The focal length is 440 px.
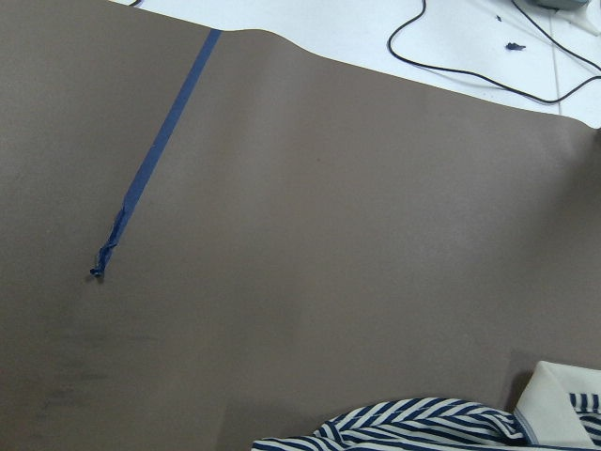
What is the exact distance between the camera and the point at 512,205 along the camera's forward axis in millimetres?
351

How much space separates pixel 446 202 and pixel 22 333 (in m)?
0.303

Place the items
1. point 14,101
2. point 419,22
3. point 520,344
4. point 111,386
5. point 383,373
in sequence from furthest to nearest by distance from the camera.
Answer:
point 419,22
point 14,101
point 520,344
point 383,373
point 111,386

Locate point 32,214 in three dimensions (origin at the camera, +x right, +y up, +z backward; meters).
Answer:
(-0.181, 0.009, -0.294)

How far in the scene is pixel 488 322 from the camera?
300mm

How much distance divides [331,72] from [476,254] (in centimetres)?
20.3

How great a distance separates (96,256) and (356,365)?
18.2 centimetres

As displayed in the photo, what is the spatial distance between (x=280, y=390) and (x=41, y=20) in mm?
373

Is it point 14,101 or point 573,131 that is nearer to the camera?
point 14,101

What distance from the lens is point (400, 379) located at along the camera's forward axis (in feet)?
0.899

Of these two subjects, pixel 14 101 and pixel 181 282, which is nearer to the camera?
pixel 181 282

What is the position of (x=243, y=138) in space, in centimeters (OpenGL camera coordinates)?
(-4.6, 7.1, -34.8)

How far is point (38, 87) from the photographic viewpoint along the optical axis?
34.5 cm

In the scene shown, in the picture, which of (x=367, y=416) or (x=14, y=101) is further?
(x=14, y=101)

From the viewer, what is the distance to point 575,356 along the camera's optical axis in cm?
29.7

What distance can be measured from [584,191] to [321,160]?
22.5 centimetres

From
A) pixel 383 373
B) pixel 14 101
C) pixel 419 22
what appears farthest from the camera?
pixel 419 22

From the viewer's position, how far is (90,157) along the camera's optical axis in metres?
0.321

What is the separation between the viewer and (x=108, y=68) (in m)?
0.364

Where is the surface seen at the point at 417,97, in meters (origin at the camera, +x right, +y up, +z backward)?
(0.105, 0.118, -0.395)

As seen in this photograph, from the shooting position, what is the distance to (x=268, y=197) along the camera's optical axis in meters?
0.324

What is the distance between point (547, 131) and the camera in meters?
0.395

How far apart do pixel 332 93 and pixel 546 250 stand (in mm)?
215
